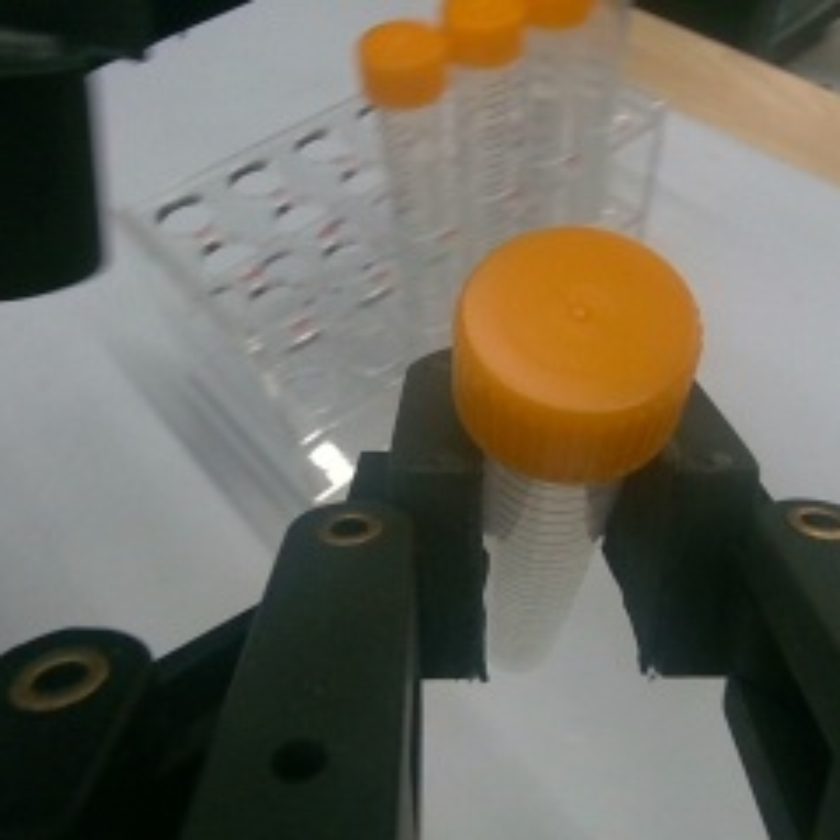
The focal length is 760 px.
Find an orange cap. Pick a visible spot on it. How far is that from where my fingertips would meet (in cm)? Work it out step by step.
Where the fingertips would meet: at (545, 464), depth ≈ 11.2 cm
Orange cap: at (400, 47), depth ≈ 17.2 cm
Ahead = object depth − fingertip depth = 17.2 − 11.2 = 6.0 cm
Right of the fingertips ≈ -2.8 cm
Down from the fingertips ≈ -9.1 cm
Distance = √(ahead² + right² + down²) = √(6.0² + (-2.8)² + (-9.1)²) = 11.3 cm
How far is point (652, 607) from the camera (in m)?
0.081
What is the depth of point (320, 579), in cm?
6.7
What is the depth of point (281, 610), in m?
0.062
